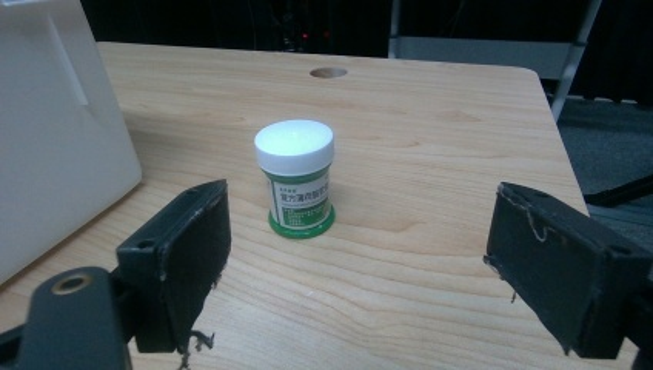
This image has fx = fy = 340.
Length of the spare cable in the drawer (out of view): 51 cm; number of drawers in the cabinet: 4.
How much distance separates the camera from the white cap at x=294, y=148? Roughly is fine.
The camera is separated from the white cap at x=294, y=148 by 163 mm.
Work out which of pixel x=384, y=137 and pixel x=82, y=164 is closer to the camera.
Measured from the camera, the closer of pixel x=384, y=137 and pixel x=82, y=164 is pixel x=82, y=164.
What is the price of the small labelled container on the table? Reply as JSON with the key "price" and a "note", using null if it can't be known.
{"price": null, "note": "The photo doesn't show the container's price, so I can't tell."}
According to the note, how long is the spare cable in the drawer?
51 cm
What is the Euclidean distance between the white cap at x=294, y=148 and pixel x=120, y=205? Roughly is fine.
The estimated distance from pixel x=120, y=205 to the white cap at x=294, y=148 is 137 mm.
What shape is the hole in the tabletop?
Round
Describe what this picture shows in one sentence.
A small white-lidded container with a green base and a printed label stands on a light wooden table between two black gripper fingers, with part of a white object at the left.
